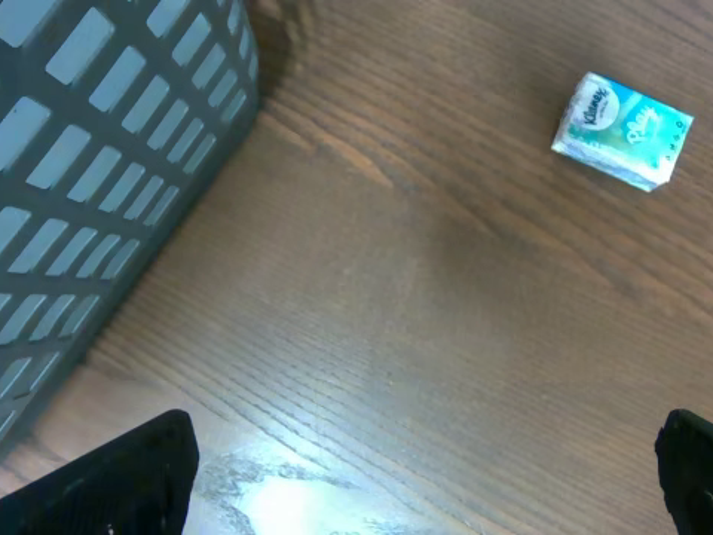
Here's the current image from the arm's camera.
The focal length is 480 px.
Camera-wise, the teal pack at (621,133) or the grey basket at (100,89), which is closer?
The grey basket is nearer.

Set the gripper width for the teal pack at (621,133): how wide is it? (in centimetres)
Around 5.2 cm across.

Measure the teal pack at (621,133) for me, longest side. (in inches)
Roughly 3.0 in.

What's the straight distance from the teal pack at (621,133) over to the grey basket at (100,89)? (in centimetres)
It's about 27.9 cm.

